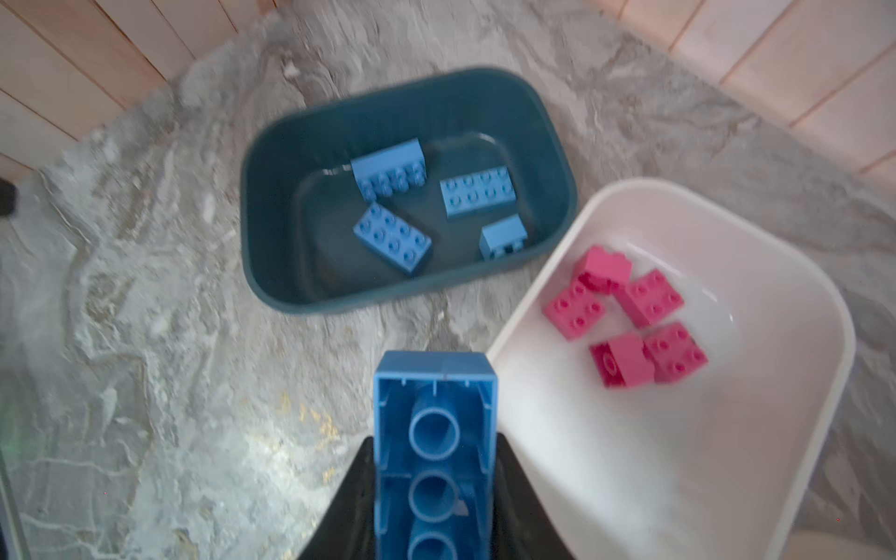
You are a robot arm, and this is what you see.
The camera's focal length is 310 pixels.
Input: How wide does the hand have to open to take the pink lego at pixel 574,311, in inches?
Output: It measures about 1.4 inches.
Input: How long would a straight line from the blue lego at pixel 434,389 to the pink lego at pixel 574,311 be, in inches?
Output: Estimated: 7.5 inches.
Input: Work out how far the pink lego at pixel 574,311 is from the camera's viewpoint. [inches]
Output: It's roughly 9.4 inches from the lens.
